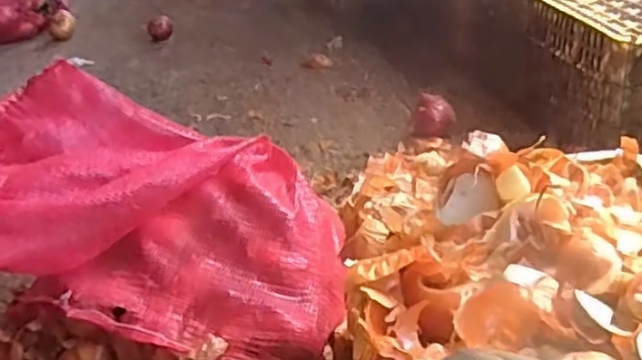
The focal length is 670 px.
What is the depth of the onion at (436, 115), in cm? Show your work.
Edges: (433, 93), (433, 138)
Actual span ≈ 9.7 cm
Span in pixels = 138 - 93 = 45 px
Distance = focal length · actual span / span in pixels = 670 · 9.7 / 45 = 144.4 cm
